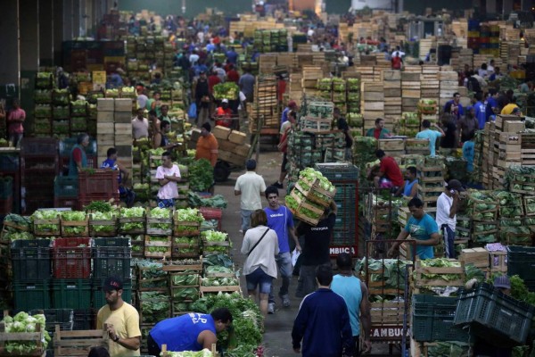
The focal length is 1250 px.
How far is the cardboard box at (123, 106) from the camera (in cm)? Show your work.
Opposite edges: (114, 105), (132, 105)
Physical size: about 33.4 cm
Size in pixels = 132 - 114 = 18 px
Depth = focal length * physical size / size in pixels = 1250 * 33.4 / 18 = 2319.4 cm
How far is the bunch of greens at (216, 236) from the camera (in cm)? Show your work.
Opposite edges: (201, 235), (227, 235)
Physical size: about 34.3 cm
Size in pixels = 227 - 201 = 26 px
Depth = focal length * physical size / size in pixels = 1250 * 34.3 / 26 = 1649.0 cm
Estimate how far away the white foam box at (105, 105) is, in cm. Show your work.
Opposite edges: (96, 104), (114, 104)
Physical size: about 32.8 cm
Size in pixels = 114 - 96 = 18 px
Depth = focal length * physical size / size in pixels = 1250 * 32.8 / 18 = 2277.8 cm
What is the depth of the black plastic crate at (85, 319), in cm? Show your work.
Opposite edges: (73, 319), (95, 319)
Physical size: about 24.4 cm
Size in pixels = 95 - 73 = 22 px
Depth = focal length * physical size / size in pixels = 1250 * 24.4 / 22 = 1386.4 cm
